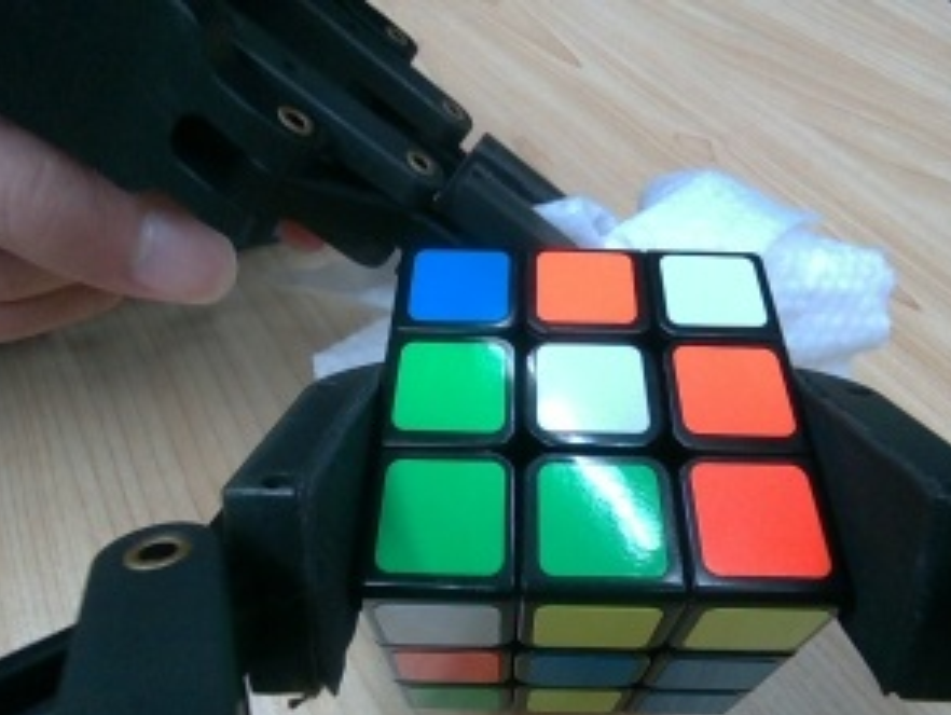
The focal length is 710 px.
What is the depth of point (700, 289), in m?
0.093
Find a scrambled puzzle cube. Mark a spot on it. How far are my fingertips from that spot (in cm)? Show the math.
Where the fingertips would meet: pixel (568, 428), depth ≈ 11.2 cm
Scrambled puzzle cube: pixel (590, 428), depth ≈ 8.0 cm
Forward = object depth − fingertip depth = 8.0 − 11.2 = -3.2 cm
Right of the fingertips ≈ 0.0 cm
Down from the fingertips ≈ -0.2 cm
Total distance = √(forward² + right² + down²) = √((-3.2)² + 0.0² + (-0.2)²) = 3.2 cm
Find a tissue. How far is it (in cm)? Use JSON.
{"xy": [784, 244], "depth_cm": 12.1}
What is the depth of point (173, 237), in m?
0.114
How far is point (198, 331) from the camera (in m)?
0.210
